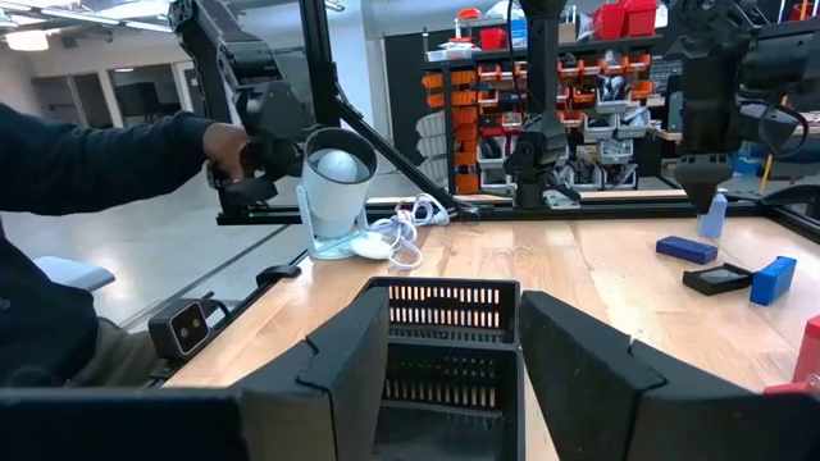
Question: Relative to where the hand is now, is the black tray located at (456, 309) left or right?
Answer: right

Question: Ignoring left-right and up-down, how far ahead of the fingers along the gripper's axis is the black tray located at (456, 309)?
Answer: around 26.9 cm

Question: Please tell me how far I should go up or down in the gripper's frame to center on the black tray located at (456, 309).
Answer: down by 16.5 cm

